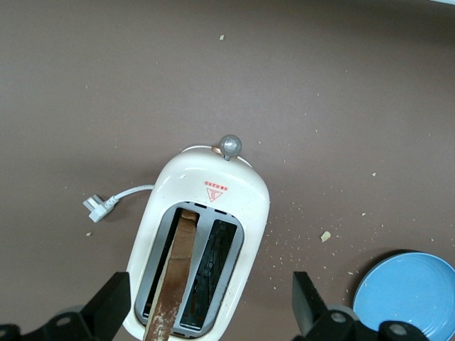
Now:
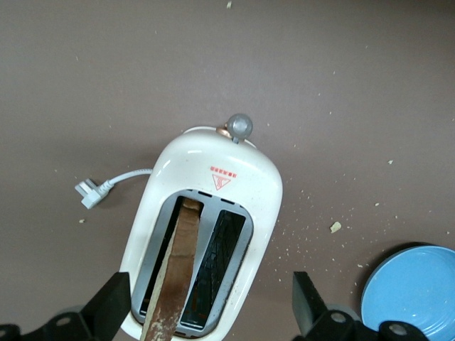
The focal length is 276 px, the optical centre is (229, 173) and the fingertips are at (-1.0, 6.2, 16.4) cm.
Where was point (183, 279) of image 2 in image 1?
[180, 278]
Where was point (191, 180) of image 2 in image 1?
[188, 194]
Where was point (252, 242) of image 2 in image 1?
[243, 248]
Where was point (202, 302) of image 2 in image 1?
[200, 306]
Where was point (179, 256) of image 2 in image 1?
[177, 259]
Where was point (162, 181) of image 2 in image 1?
[163, 195]
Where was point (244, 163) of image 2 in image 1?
[234, 177]
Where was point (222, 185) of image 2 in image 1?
[216, 197]
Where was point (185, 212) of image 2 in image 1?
[183, 222]
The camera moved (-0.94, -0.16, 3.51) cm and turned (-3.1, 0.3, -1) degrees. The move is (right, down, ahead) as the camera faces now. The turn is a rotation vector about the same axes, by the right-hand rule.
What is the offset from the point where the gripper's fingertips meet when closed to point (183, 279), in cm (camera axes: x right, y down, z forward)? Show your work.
In image 1: (180, 278)
Lens distortion: small
Corrected for the turn = (180, 278) rotated by (3.1, -0.3, 1) degrees = (178, 260)
Shift in y = 260 - 279 = -19 px
Pixels from centre = 260 - 173 = 87 px
Depth = (focal length * move down - pixels from centre * move ahead) / shift = (276 * (-0.16) - 87 * 3.51) / (-19) = (-44.16 - 305.37) / (-19) = -349.53 / (-19) = 18.4 cm
Right of the camera = (x - centre x) * depth / focal length = (183 - 229) * 18.4 / 276 = -3.1 cm
Down from the camera = (y - centre y) * depth / focal length = (279 - 173) * 18.4 / 276 = 7.1 cm
From the fingertips = (right, down, depth) - fingertips = (-3.1, 7.1, 18.4) - (-1.0, 6.2, 16.4) = (-2.1, 0.9, 2.0) cm
Between the fingers? no
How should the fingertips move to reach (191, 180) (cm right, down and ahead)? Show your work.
In image 1: (188, 194)
Lens distortion: small
Corrected for the turn = (188, 194) rotated by (3.1, -0.3, 1) degrees = (186, 178)
Shift in x = 186 - 191 = -5 px, too small to triangulate
Depth by eye ~ 24.3 cm
Right of the camera = (x - centre x) * depth / focal length = (191 - 229) * 24.3 / 276 = -3.3 cm
Down from the camera = (y - centre y) * depth / focal length = (180 - 173) * 24.3 / 276 = 0.6 cm
From the fingertips = (right, down, depth) - fingertips = (-3.3, 0.6, 24.3) - (-1.0, 6.2, 16.4) = (-2.3, -5.6, 7.9) cm
Between the fingers? no
